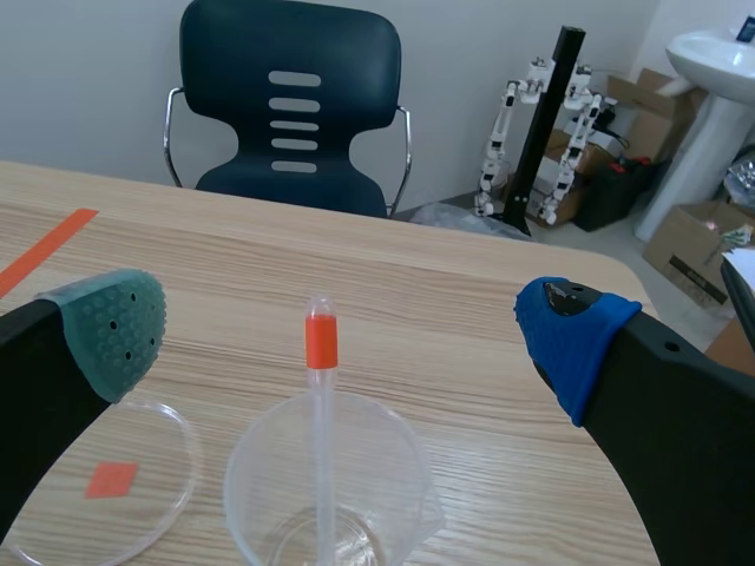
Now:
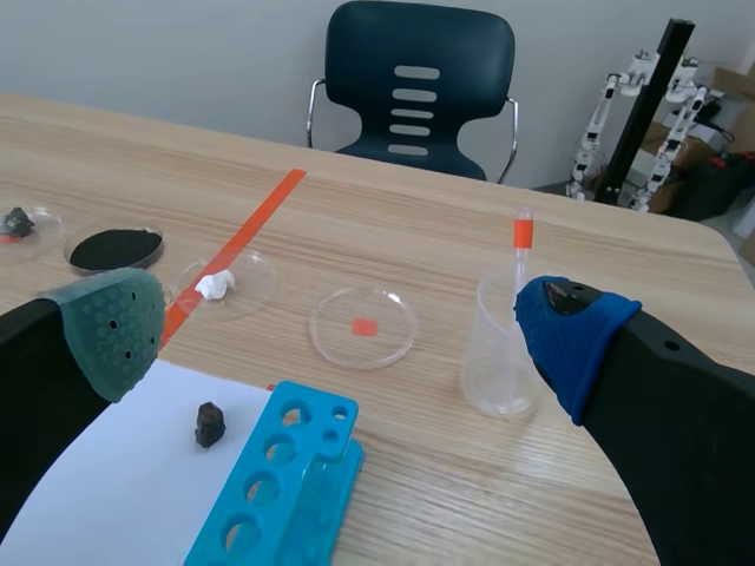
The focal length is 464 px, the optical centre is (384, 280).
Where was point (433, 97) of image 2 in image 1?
[316, 107]
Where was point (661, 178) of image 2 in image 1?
[566, 186]
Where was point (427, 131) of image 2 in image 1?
[315, 145]
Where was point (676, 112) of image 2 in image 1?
[575, 119]
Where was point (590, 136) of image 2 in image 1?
[494, 144]
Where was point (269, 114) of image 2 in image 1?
[130, 129]
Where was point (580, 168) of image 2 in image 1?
[488, 177]
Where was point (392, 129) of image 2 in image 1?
[274, 143]
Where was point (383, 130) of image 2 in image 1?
[264, 145]
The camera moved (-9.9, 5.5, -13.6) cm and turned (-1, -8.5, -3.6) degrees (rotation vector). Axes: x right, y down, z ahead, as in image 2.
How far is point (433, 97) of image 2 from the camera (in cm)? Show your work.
Match in image 1: (316, 107)
Lens distortion: small
Without the rotation = (316, 107) rotated by (1, 8.5, 3.6) degrees = (396, 98)
Parallax in x = 396 - 433 = -37 px
Pixels from centre = 396 - 384 = 12 px
Depth = (focal length × move right - pixels from centre × move ahead) / parallax = (464 × (-9.9) - 12 × (-13.6)) / (-37) = (-4593.6 - (-163.2)) / (-37) = -4430.4 / (-37) = 119.7 cm
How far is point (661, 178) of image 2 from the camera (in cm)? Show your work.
Match in image 1: (566, 186)
Lens distortion: small
Without the rotation = (566, 186) rotated by (1, 8.5, 3.6) degrees = (658, 185)
Parallax in y = 185 - 178 = 7 px, too small to triangulate
Depth by eye ≈ 176.7 cm
